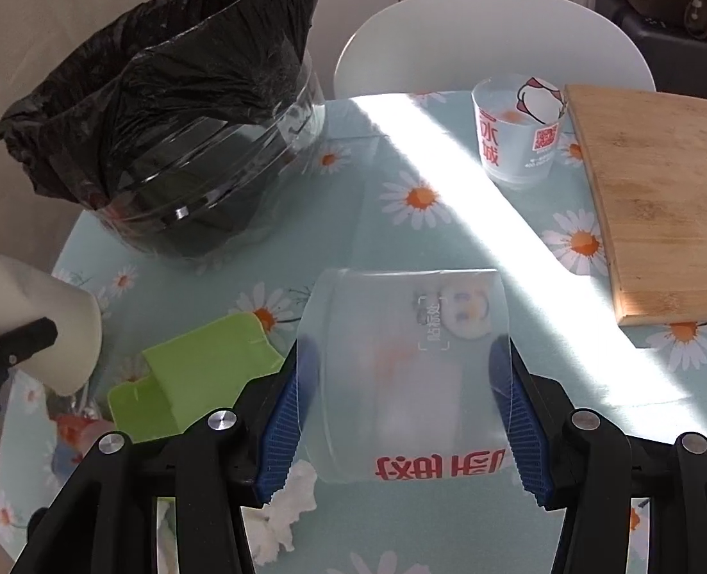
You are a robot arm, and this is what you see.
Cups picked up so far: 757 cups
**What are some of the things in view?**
Plastic cups, a bag-lined bin, a wooden board, a green object, a white chair and a flowered tablecloth.

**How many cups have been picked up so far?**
So far, 757 cups have been picked up.

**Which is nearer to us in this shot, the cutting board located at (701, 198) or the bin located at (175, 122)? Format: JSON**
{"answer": "bin"}

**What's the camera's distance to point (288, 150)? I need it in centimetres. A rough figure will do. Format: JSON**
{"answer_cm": 28}

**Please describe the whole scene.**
A black gripper with blue pads holds a translucent plastic cup over a table with a flowered cloth. Around it are a clear bin lined with a black bag, another printed cup, a wooden board, a green object and some crumpled white material. A white chair stands at the far side of the table.

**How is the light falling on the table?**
A bright strip of light crosses the table diagonally, while the rest is in softer shade.

